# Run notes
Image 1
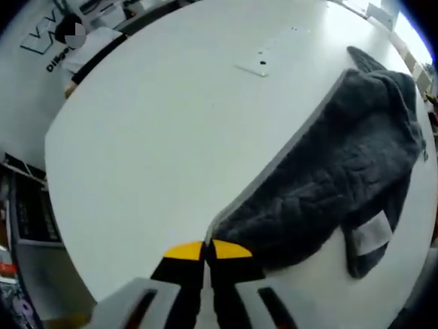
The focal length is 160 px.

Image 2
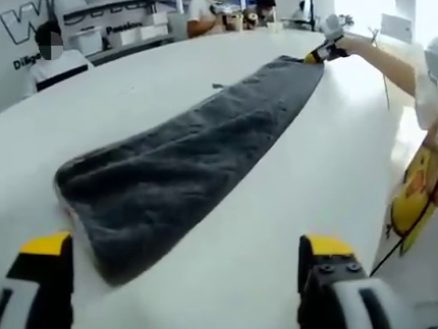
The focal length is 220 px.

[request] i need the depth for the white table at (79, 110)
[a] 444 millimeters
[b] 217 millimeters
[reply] a
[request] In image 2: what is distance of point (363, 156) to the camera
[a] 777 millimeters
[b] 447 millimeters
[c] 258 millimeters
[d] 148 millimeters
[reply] c
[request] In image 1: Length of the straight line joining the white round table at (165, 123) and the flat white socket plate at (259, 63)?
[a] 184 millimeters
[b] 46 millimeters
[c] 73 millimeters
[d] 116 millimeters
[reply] a
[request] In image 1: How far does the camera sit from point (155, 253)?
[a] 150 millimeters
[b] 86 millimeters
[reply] a
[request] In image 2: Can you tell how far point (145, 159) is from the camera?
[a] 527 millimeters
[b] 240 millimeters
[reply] b
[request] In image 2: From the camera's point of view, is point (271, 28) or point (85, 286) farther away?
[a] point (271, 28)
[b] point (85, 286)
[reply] a
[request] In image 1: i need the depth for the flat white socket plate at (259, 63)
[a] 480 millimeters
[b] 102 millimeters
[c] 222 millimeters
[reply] c
